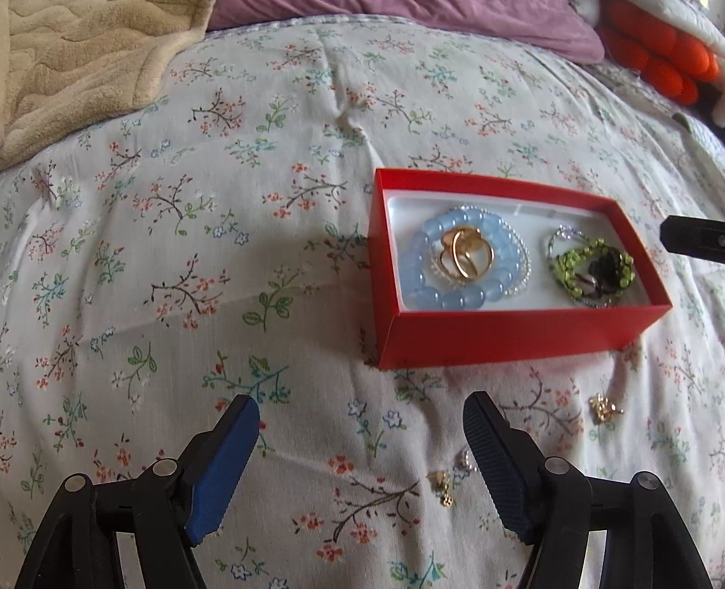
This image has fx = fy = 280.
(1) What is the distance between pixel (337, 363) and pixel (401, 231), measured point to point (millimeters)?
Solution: 77 mm
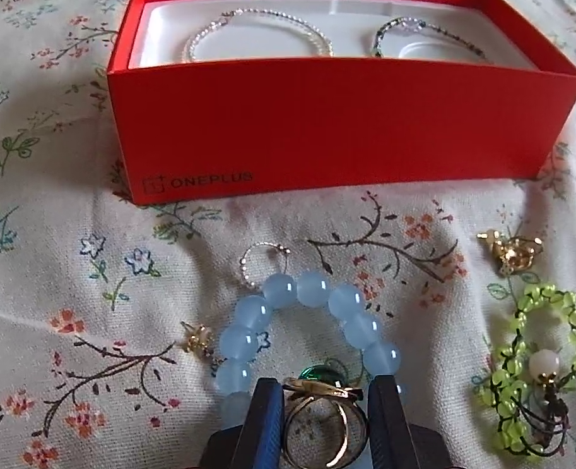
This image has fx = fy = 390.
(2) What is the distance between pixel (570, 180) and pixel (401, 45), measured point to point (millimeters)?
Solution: 104 mm
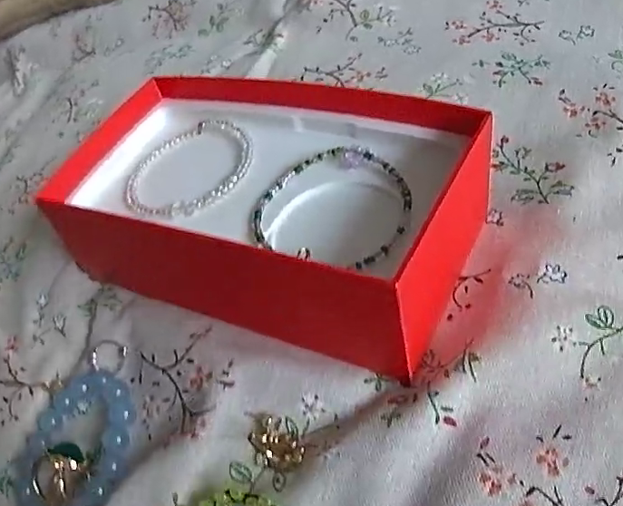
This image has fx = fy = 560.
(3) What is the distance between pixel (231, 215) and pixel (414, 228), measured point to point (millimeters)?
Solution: 77 mm
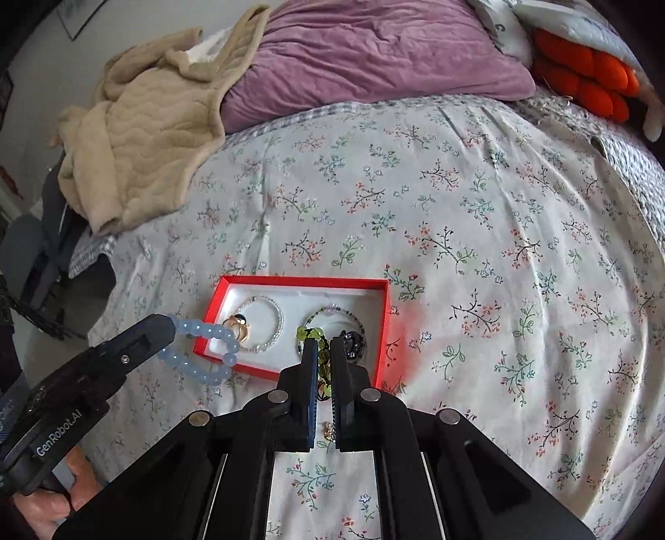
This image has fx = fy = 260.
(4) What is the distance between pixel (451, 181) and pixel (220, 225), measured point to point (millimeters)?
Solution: 378 mm
